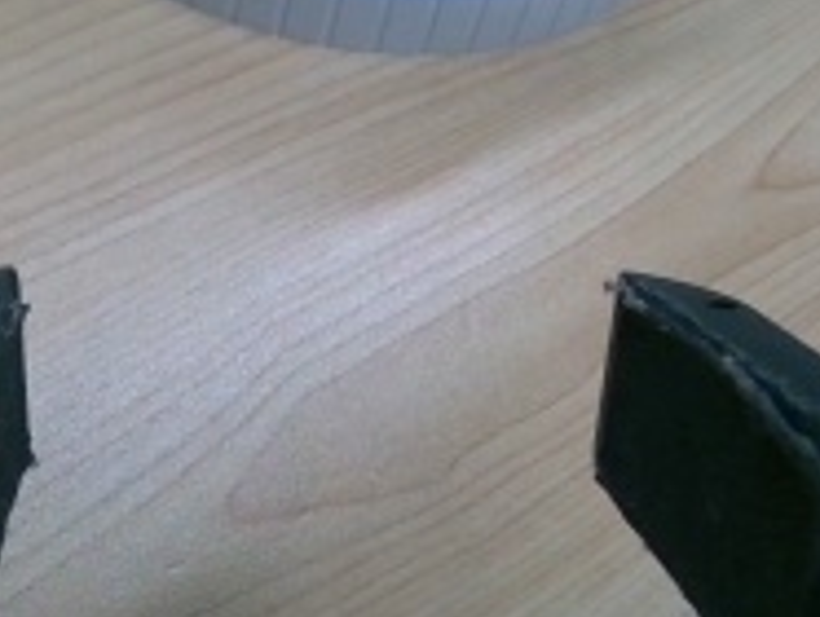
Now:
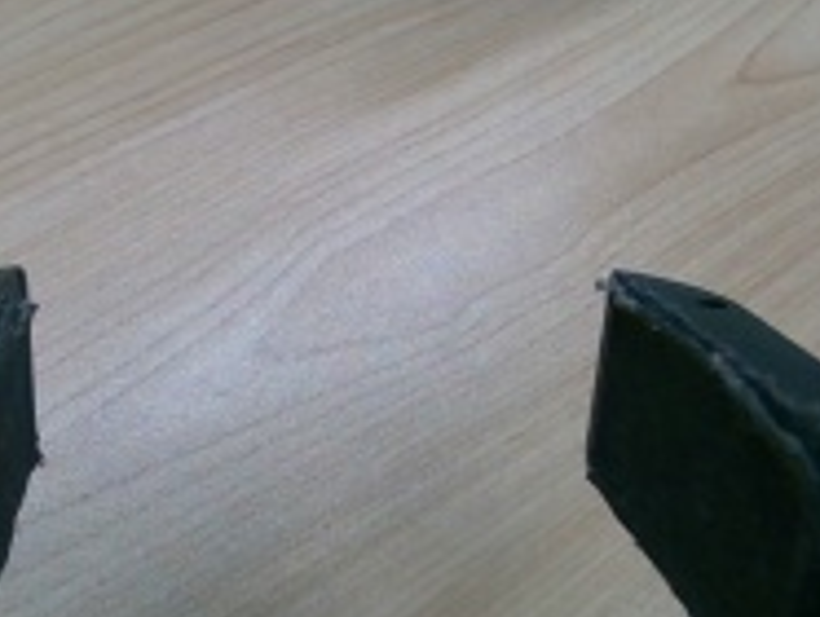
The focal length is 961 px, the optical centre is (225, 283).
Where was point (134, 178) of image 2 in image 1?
[86, 288]
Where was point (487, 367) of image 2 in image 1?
[486, 535]
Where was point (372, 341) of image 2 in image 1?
[356, 500]
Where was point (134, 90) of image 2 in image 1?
[90, 178]
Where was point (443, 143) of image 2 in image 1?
[437, 252]
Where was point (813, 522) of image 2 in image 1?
on the gripper
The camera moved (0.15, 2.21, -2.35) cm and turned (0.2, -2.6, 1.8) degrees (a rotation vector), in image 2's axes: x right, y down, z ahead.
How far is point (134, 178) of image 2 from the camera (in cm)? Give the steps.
Match in image 1: (86, 288)
Lens distortion: small
Without the rotation = (86, 288) rotated by (-0.2, 2.6, -1.8) degrees = (131, 295)
Shift in y = 295 - 178 = 117 px
Pixels from centre = 295 - 283 = 12 px
Depth = (focal length · move down - pixels from centre · move ahead) / shift = (961 · 2.21 - 12 · (-2.35)) / 117 = (2123.81 - (-28.2)) / 117 = 2152.01 / 117 = 18.4 cm
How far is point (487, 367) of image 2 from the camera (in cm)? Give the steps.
Match in image 1: (486, 535)
Lens distortion: small
Without the rotation = (486, 535) rotated by (-0.2, 2.6, -1.8) degrees = (542, 533)
Shift in y = 533 - 367 = 166 px
Pixels from centre = 533 - 283 = 250 px
Depth = (focal length · move down - pixels from centre · move ahead) / shift = (961 · 2.21 - 250 · (-2.35)) / 166 = (2123.81 - (-587.5)) / 166 = 2711.31 / 166 = 16.3 cm
